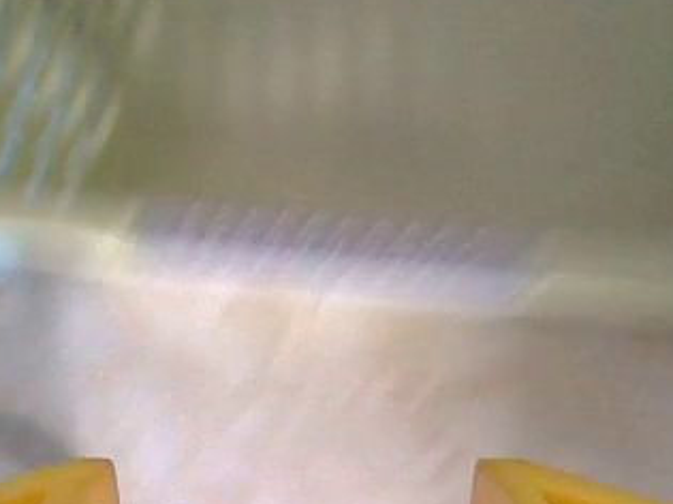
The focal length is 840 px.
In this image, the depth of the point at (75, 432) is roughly 10.1 inches.
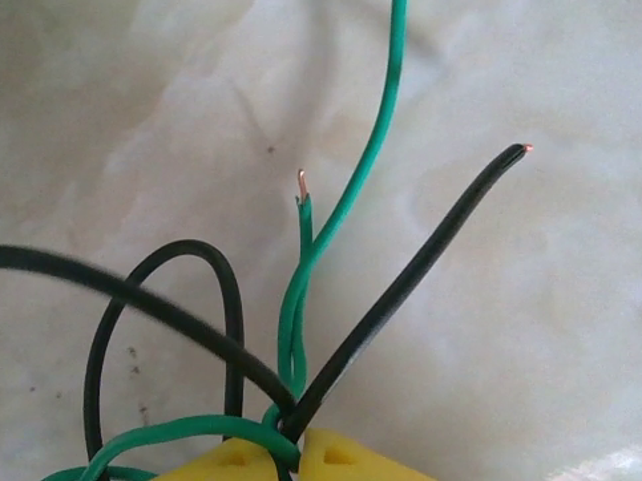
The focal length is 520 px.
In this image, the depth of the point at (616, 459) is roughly 4.4 inches.
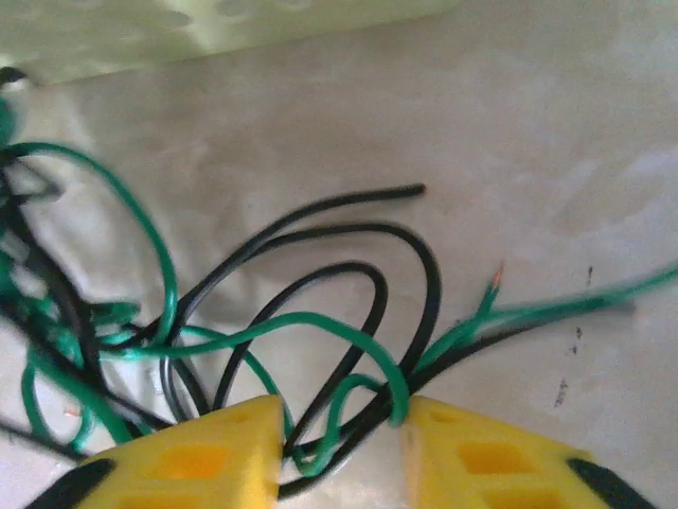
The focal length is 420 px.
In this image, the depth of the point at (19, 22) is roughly 3.7 inches.
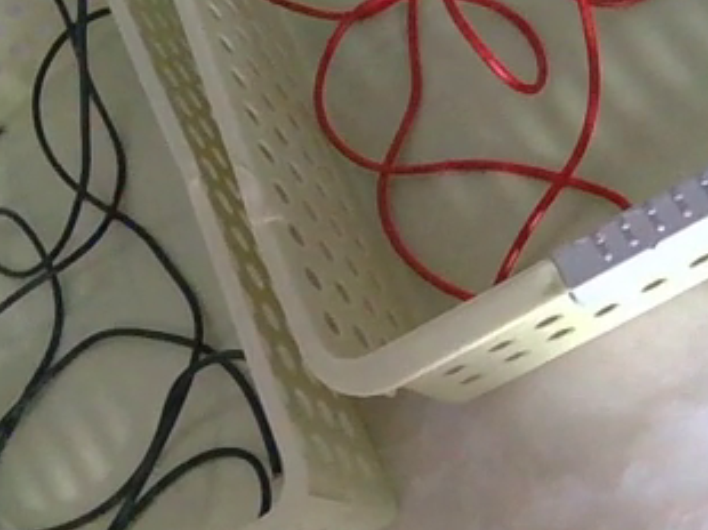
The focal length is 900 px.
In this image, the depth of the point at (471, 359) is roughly 9.7 inches.
